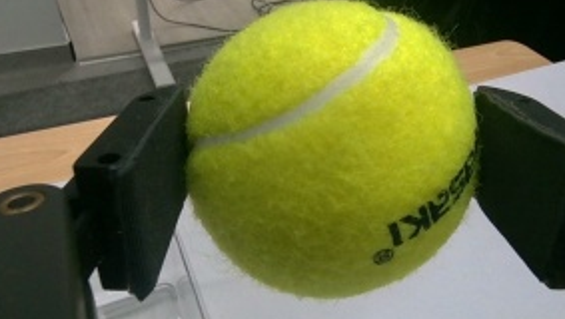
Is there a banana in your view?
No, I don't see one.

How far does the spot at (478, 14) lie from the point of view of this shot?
about 153.5 centimetres

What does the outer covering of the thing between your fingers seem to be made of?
It looks like fuzzy felt.

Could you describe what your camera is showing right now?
A bright yellow-green tennis ball sits between the two black fingers of my gripper. Below it is a white surface with a wooden surface behind, and some grey floor and a cable show in the background.

